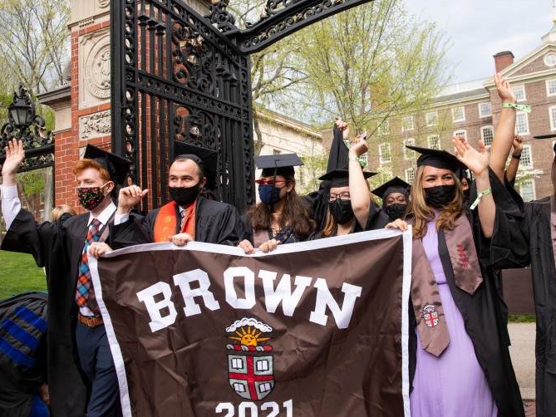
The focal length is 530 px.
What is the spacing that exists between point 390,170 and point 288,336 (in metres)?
17.3

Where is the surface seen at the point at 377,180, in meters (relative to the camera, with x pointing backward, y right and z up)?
(-19.57, 3.72, 1.04)

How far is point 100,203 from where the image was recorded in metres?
4.42

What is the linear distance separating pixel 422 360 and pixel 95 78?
5.33 meters

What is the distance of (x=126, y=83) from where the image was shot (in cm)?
508

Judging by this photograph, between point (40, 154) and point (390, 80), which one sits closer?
point (40, 154)

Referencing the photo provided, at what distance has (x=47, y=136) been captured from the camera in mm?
8356

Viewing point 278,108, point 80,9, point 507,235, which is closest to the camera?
point 507,235

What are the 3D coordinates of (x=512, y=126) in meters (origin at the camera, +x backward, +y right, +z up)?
(-3.05, 1.38, 0.48)

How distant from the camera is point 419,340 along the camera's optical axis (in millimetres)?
3110

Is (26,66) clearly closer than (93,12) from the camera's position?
No

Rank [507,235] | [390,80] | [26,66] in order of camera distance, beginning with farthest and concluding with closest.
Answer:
[26,66]
[390,80]
[507,235]

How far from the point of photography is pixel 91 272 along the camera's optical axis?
13.0 ft

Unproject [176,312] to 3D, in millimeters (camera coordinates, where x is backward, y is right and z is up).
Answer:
(-3802, -711, -737)

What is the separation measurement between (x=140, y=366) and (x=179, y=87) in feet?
9.98

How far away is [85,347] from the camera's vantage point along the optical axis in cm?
414

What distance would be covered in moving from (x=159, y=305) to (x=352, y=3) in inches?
154

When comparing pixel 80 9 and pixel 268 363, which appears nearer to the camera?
pixel 268 363

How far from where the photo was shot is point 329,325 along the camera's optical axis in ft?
11.4

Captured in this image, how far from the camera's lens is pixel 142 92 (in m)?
5.26

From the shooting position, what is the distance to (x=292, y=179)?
4.81 meters

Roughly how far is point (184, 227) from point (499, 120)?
2.47m

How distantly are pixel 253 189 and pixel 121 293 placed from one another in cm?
271
